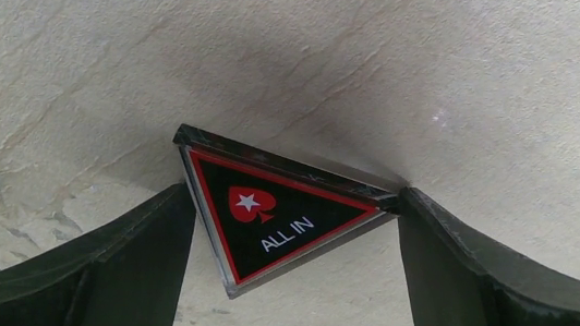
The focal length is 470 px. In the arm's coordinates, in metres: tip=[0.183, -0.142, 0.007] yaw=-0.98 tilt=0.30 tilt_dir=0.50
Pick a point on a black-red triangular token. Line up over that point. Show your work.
Black-red triangular token: at (284, 222)
Spot straight below the gripper: (295, 194)
Error right in the image: about -0.004 m
Error up in the image: about -0.007 m
Image right, in the arm's axes = (cos(yaw), sin(yaw)) = (cos(-0.98), sin(-0.98)) = (0.557, -0.830)
Image up, in the arm's axes = (-sin(yaw), cos(yaw)) = (0.830, 0.557)
Move = error right * image right + error up * image up = -0.004 * (0.557, -0.830) + (-0.007) * (0.830, 0.557) = (-0.008, -0.001) m
New position = tip + move = (0.183, -0.142) + (-0.008, -0.001) = (0.175, -0.143) m
Distance to move = sqrt((-0.008)^2 + (-0.001)^2) = 0.008 m
Lined up before the move (within 0.02 m)? 0.008 < 0.02, so yes
